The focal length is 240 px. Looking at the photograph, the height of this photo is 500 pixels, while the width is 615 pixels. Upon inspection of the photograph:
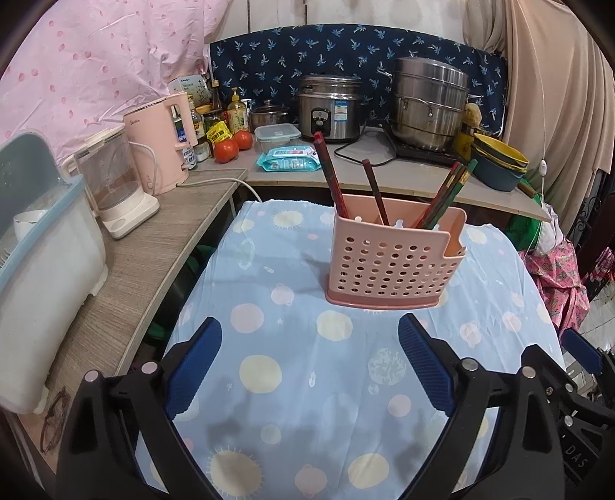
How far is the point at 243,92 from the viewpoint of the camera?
3.122 feet

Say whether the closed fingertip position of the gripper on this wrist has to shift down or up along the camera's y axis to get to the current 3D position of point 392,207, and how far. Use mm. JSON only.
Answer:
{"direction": "up", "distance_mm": 90}

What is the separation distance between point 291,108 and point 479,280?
3.425ft

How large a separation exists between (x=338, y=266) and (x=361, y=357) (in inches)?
4.82

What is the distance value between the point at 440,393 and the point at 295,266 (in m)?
0.334

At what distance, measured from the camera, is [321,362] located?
272 millimetres

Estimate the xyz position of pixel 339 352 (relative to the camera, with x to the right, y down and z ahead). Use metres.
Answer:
(0.040, 0.131, 0.281)

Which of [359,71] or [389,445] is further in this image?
[359,71]

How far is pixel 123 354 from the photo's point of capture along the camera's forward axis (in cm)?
21.5

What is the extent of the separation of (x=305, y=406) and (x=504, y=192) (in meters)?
0.879

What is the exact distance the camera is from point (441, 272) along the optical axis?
0.286m

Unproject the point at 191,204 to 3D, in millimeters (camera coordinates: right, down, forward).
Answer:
(-260, -101, 474)

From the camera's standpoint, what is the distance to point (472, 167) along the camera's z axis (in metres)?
0.228

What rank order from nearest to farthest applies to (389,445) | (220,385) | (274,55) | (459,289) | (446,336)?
1. (389,445)
2. (220,385)
3. (446,336)
4. (459,289)
5. (274,55)

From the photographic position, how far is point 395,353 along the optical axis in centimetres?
27.6

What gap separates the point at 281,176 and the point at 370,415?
57.1 centimetres

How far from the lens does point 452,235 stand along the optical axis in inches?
11.93

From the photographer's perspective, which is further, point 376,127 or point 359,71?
point 376,127

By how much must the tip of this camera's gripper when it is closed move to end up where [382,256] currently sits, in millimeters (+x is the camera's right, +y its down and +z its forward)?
(88, -26, 139)

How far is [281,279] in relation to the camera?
36.6 centimetres

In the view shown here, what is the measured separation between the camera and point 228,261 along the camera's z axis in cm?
39.5

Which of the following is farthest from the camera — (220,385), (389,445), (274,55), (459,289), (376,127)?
(376,127)

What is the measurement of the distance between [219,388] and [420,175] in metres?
0.714

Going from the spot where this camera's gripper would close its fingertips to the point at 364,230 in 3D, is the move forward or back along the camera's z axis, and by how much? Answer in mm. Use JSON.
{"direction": "forward", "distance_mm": 118}

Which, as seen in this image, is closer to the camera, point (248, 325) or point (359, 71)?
point (248, 325)

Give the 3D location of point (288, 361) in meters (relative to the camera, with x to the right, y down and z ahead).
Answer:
(-0.024, 0.140, 0.272)

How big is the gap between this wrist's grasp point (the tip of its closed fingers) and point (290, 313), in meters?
0.201
